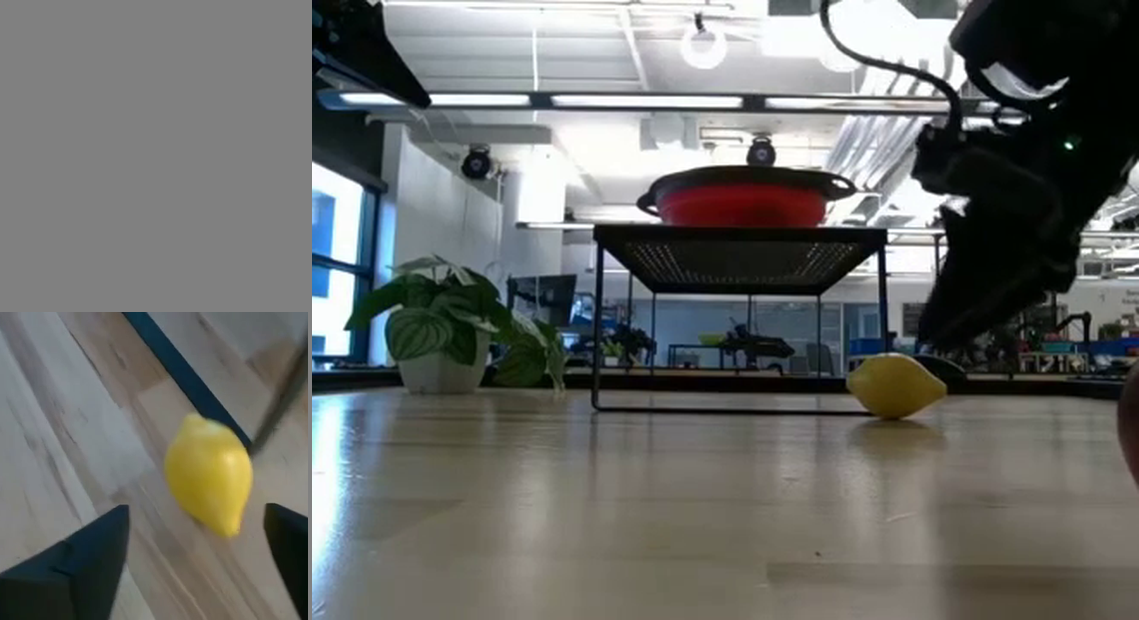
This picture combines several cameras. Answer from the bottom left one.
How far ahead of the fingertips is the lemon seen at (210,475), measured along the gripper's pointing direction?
0.8 in
